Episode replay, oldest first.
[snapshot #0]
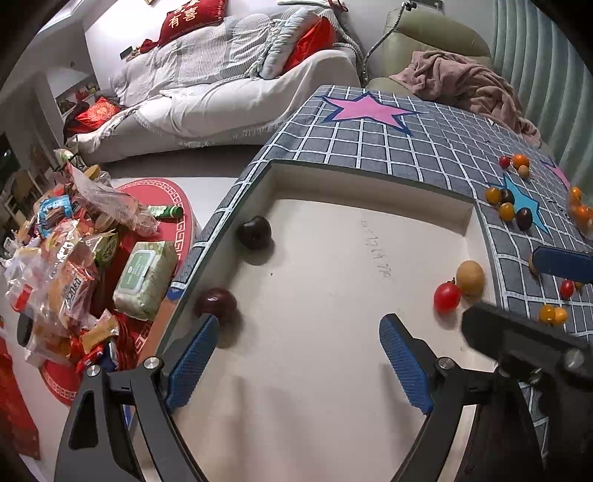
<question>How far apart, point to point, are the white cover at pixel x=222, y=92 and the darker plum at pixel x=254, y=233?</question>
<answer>109.8 centimetres</answer>
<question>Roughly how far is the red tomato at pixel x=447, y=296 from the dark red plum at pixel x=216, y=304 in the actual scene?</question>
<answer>15.6 centimetres</answer>
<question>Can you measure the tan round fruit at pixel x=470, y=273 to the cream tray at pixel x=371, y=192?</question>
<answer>11.5 centimetres</answer>
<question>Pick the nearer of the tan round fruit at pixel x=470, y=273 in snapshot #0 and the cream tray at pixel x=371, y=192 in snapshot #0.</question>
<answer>The tan round fruit</answer>
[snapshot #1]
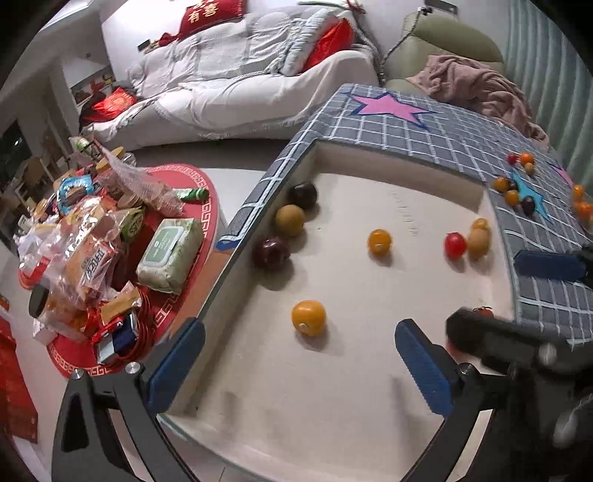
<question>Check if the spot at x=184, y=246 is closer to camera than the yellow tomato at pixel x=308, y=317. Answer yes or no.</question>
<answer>No</answer>
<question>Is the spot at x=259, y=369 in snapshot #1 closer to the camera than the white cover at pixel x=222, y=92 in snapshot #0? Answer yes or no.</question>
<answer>Yes</answer>
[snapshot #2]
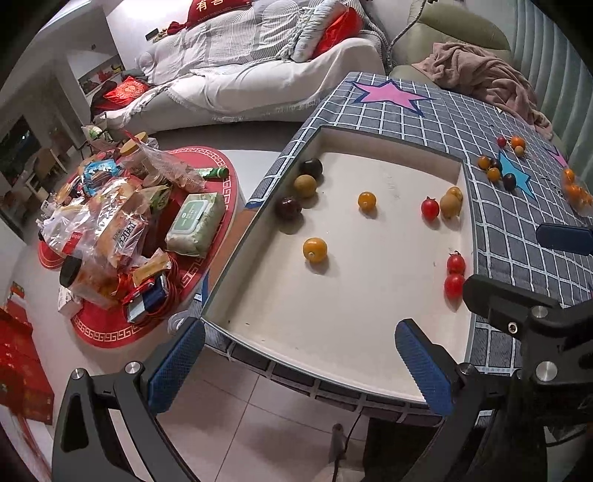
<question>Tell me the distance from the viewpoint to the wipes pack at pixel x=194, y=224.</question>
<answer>44.4 centimetres</answer>
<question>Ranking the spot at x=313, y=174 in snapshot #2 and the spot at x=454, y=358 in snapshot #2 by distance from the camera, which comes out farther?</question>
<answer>The spot at x=313, y=174 in snapshot #2</answer>
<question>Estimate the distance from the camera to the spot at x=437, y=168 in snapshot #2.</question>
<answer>25.4 centimetres</answer>
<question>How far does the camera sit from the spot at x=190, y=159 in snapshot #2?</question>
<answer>69.9 centimetres</answer>
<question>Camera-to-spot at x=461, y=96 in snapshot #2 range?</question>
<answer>41.9 centimetres</answer>
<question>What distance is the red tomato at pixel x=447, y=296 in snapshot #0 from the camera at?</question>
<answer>13.2 centimetres</answer>
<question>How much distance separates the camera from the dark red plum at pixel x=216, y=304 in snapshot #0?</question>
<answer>13.9 centimetres</answer>
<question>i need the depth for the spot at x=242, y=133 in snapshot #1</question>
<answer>109.0 centimetres</answer>
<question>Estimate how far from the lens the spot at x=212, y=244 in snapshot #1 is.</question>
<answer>45.3 centimetres</answer>
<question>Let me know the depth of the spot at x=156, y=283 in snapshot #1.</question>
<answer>35.7 centimetres</answer>
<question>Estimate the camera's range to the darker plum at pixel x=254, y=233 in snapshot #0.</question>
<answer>17.6 centimetres</answer>
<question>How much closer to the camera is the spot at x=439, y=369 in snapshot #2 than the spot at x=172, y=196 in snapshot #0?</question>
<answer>50.2 centimetres</answer>
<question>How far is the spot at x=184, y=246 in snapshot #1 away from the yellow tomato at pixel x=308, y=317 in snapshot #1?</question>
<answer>34.2 centimetres</answer>
